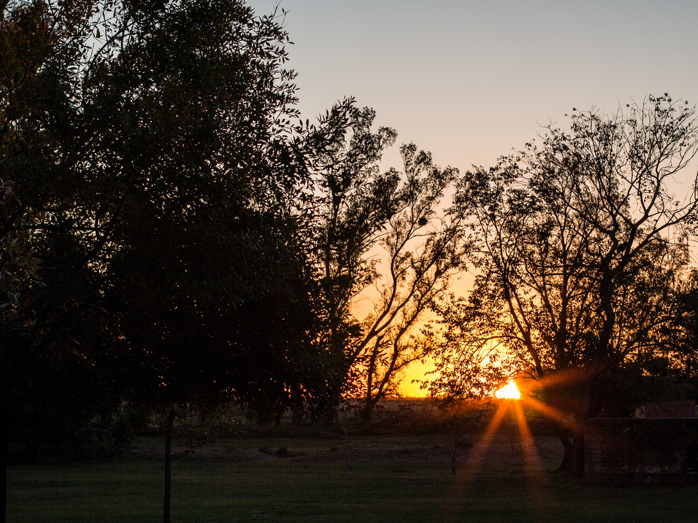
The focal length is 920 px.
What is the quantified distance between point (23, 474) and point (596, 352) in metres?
30.5

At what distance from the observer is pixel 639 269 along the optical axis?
4092cm

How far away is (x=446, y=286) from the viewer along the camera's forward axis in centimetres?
5003

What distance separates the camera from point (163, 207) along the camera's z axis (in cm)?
1087

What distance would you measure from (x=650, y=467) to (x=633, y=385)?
16.4ft

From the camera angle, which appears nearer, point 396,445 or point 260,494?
point 260,494

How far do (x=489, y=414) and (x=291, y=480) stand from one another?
10.6m

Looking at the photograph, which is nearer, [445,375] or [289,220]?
[289,220]

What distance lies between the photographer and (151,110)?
10.9 metres

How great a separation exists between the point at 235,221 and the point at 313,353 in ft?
8.90

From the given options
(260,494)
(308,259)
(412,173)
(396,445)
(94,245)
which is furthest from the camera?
(396,445)

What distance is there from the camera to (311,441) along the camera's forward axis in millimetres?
74677

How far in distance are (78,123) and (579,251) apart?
3432cm

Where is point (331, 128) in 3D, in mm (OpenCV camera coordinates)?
(-222, -1719, 12011)

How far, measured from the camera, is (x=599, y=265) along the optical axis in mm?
41227

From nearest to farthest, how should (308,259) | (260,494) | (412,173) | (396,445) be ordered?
(308,259) < (260,494) < (412,173) < (396,445)

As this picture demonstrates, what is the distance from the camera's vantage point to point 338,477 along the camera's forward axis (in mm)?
48843

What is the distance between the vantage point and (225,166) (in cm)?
1139

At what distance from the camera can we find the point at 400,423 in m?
74.5

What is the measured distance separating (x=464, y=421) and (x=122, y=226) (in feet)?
137

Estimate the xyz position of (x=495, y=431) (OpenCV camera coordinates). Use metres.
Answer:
(11.70, 13.61, 72.93)

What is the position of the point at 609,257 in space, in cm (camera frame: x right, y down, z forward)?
(1179, -18, 4134)

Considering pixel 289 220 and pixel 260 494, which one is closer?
pixel 289 220
